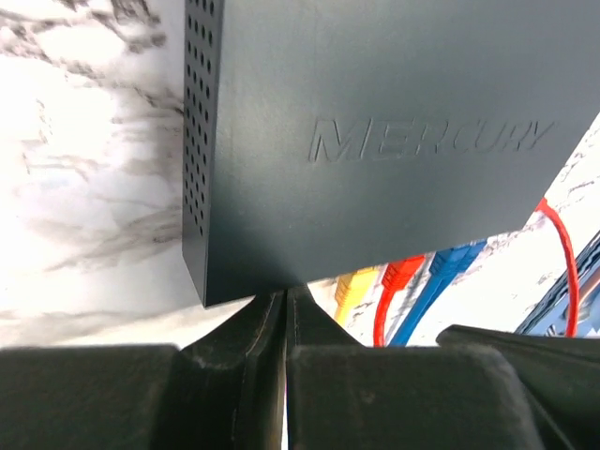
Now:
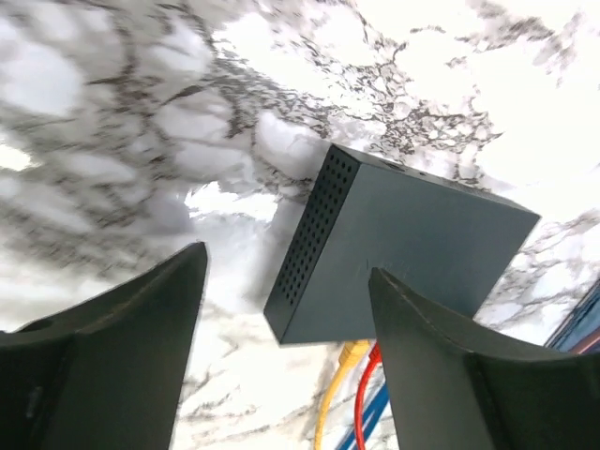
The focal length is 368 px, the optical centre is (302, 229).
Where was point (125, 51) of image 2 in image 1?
out of view
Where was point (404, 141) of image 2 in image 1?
out of view
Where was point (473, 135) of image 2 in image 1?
out of view
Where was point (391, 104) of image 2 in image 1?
out of view
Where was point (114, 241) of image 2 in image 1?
out of view
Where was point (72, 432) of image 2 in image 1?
on the gripper
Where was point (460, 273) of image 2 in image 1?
[452, 160]
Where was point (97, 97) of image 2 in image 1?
out of view
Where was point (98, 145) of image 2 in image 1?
out of view
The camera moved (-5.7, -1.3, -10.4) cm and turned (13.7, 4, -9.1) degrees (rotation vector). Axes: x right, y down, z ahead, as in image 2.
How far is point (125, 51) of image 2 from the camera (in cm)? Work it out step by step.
Match in image 1: out of view, so can't triangulate
Depth by eye ~ 11.6 cm
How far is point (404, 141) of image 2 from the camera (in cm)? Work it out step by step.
Match in image 1: out of view, so can't triangulate
Depth by eye ~ 18.6 cm
